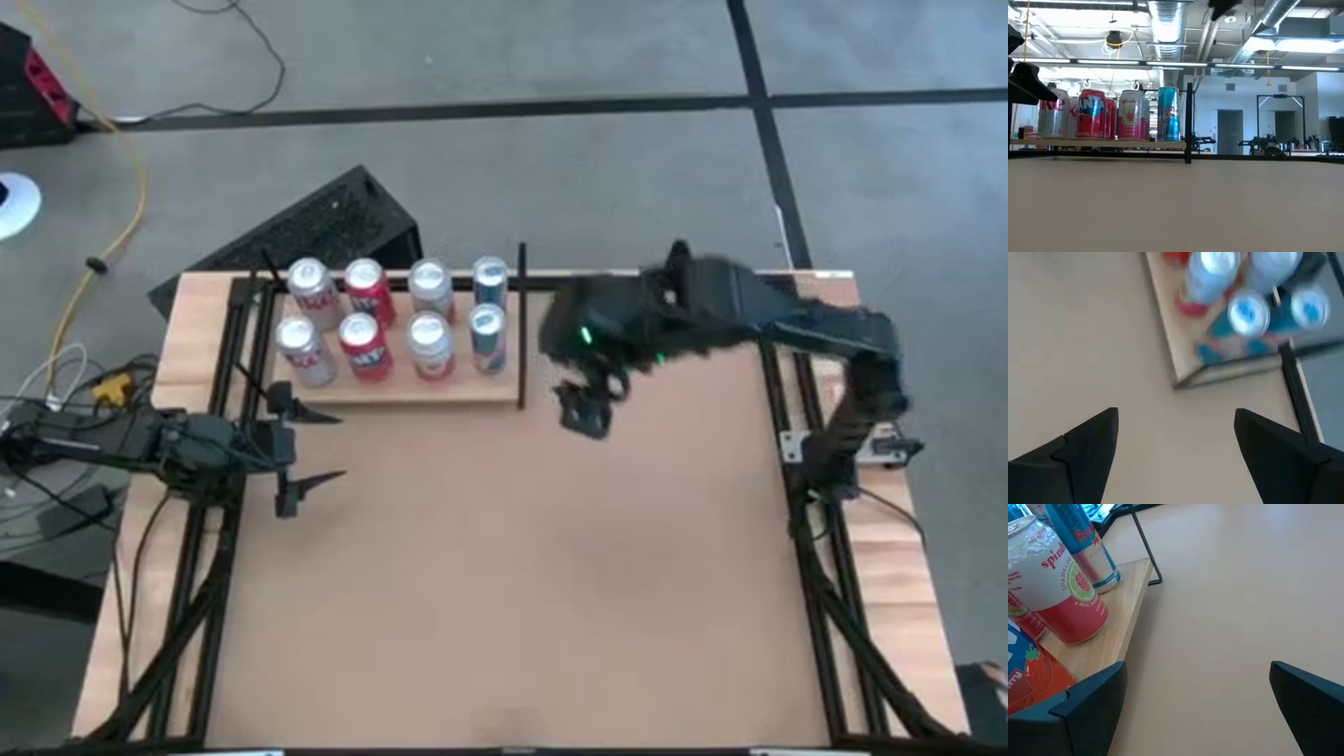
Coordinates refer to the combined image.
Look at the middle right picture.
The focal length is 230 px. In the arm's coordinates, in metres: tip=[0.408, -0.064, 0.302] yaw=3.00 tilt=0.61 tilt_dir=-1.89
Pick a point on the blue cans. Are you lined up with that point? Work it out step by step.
Blue cans: pixel (1280, 311)
Where the gripper would land if it went straight down: (1143, 429)
Error right in the picture: about 0.164 m
Error up in the picture: about 0.145 m
Picture right, in the arm's axes = (cos(yaw), sin(yaw)) = (cos(3.00), sin(3.00)) = (-0.990, 0.141)
Picture up, in the arm's axes = (-sin(yaw), cos(yaw)) = (-0.141, -0.990)
Move = error right * picture right + error up * picture up = 0.164 * (-0.990, 0.141) + 0.145 * (-0.141, -0.990) = (-0.183, -0.120) m
Goal = tip + move = (0.408, -0.064) + (-0.183, -0.120) = (0.225, -0.184) m
Length of the move = sqrt((-0.183)^2 + (-0.120)^2) = 0.219 m
Lined up (within 0.02 m)? 0.219 >= 0.02, so no
